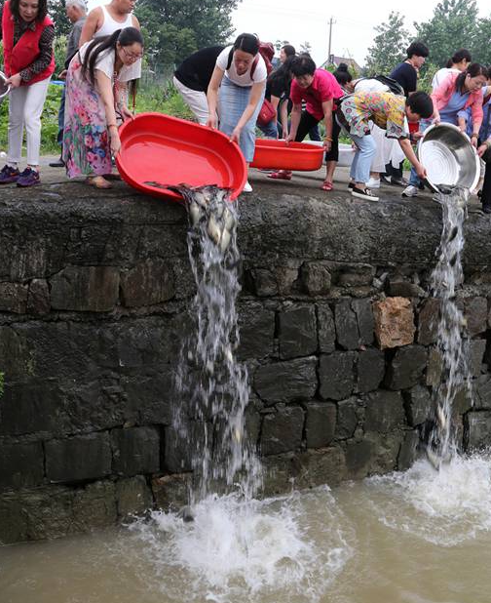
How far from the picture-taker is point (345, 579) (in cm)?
372

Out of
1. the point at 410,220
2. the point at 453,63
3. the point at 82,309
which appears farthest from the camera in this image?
the point at 453,63

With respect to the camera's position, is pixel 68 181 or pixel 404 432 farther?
pixel 404 432

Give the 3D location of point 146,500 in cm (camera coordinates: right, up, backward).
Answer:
(-62, -124, -418)

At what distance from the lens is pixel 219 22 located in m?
28.3

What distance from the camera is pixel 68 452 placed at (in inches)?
154

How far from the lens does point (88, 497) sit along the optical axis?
4014 millimetres

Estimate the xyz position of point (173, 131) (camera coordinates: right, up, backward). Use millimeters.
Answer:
(-481, 1143, -4459)

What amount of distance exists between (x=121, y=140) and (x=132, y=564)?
2.54 m

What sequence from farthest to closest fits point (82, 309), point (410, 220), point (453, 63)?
point (453, 63), point (410, 220), point (82, 309)

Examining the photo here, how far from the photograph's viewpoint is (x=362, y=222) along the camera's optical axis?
15.0 feet

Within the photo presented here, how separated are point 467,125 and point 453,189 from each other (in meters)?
1.10

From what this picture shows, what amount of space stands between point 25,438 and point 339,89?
356 cm

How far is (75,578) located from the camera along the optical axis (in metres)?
3.62

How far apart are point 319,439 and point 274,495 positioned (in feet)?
1.60

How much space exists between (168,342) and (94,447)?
75 cm

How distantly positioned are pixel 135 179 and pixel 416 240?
2.03 m

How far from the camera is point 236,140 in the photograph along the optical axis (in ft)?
15.3

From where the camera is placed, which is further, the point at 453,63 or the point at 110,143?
the point at 453,63

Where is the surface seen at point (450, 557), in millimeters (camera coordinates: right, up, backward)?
(1234, -1539, -3977)

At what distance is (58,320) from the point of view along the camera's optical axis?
12.4 feet

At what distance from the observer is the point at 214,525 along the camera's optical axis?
4.13 meters
